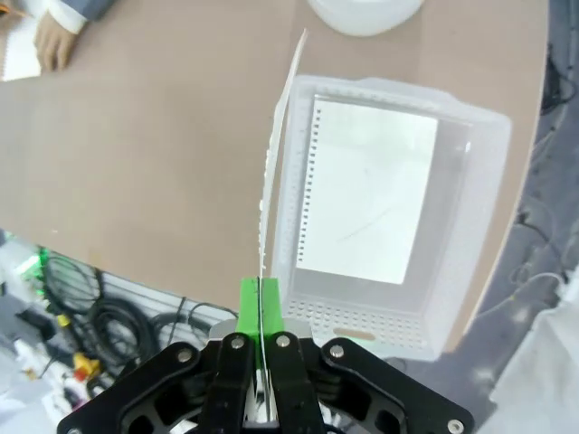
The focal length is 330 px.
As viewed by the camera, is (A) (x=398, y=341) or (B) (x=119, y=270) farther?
(B) (x=119, y=270)

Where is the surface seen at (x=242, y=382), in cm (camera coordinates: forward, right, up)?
(8.3, -1.3, -4.4)

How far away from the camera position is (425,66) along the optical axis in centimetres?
31.5

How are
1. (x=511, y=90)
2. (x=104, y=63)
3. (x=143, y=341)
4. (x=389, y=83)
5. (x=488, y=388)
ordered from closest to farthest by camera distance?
(x=389, y=83), (x=511, y=90), (x=104, y=63), (x=143, y=341), (x=488, y=388)

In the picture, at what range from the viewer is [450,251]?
0.359 metres

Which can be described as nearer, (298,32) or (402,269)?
(298,32)

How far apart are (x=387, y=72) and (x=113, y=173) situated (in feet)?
1.285

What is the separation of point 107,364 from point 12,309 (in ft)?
1.372

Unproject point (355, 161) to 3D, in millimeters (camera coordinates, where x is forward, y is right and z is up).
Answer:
(364, 74, 71)

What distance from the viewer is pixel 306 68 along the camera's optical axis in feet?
1.118

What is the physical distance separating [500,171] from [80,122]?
0.550 meters

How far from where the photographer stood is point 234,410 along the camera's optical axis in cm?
7.4

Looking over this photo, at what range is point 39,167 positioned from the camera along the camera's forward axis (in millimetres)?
458

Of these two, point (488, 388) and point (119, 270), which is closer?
point (119, 270)

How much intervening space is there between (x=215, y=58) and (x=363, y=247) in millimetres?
292

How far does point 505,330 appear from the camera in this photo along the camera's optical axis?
1318mm

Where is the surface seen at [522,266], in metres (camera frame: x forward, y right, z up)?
(1.212, 1.047, -0.191)

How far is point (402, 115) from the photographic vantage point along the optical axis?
337 mm

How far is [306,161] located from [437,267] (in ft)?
0.691

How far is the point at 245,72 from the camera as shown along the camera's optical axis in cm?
35.4

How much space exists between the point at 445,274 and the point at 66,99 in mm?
599

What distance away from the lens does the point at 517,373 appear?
1247 mm

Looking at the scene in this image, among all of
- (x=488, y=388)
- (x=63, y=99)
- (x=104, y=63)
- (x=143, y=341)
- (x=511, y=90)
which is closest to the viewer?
(x=511, y=90)
